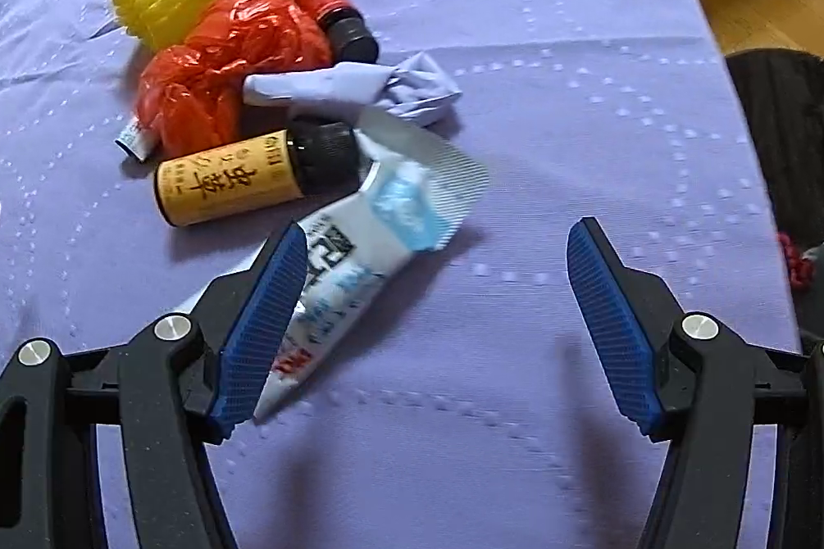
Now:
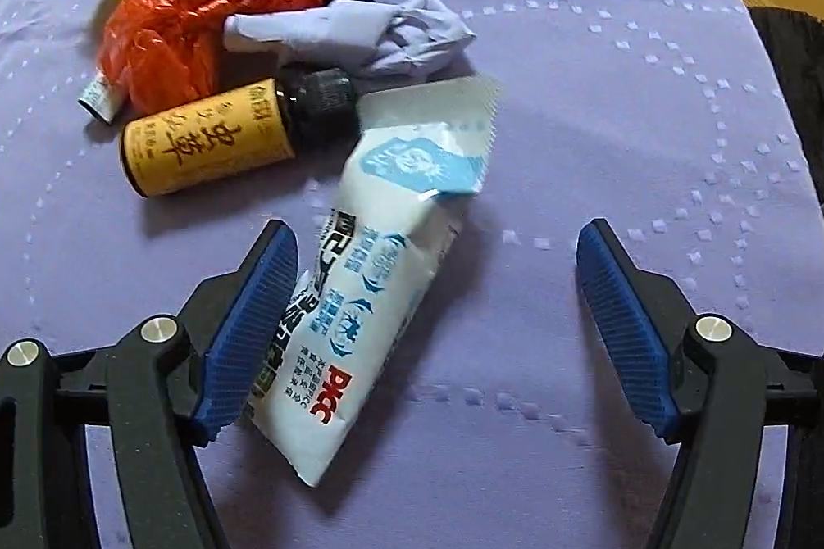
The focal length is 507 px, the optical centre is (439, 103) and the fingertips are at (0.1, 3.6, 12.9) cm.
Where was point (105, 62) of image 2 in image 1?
[140, 109]
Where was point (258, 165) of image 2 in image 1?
[271, 203]
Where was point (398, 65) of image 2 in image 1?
[392, 119]
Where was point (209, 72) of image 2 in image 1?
[230, 122]
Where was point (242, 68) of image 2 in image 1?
[258, 119]
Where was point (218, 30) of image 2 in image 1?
[238, 87]
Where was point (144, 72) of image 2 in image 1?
[174, 120]
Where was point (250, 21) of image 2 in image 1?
[265, 80]
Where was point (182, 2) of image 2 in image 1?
[207, 61]
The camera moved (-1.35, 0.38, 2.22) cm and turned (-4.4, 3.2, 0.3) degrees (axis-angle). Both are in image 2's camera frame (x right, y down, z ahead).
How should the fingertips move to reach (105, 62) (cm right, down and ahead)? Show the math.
Same point in image 1: (140, 109)
Lens distortion: too large to triangulate
Depth ≈ 14.4 cm
Right of the camera ≈ -11.3 cm
Down from the camera ≈ -1.4 cm
From the fingertips = (right, down, depth) - fingertips = (-11.3, -1.4, 14.4) - (0.1, 3.6, 12.9) = (-11.4, -5.0, 1.5) cm
Would closing now pinch that exact spot? no
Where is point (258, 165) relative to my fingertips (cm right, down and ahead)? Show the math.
Same point in image 1: (271, 203)
Lens distortion: too large to triangulate
Depth ≈ 13.4 cm
Right of the camera ≈ -5.0 cm
Down from the camera ≈ 1.7 cm
From the fingertips = (right, down, depth) - fingertips = (-5.0, 1.7, 13.4) - (0.1, 3.6, 12.9) = (-5.1, -1.9, 0.5) cm
Would closing now pinch that exact spot? no
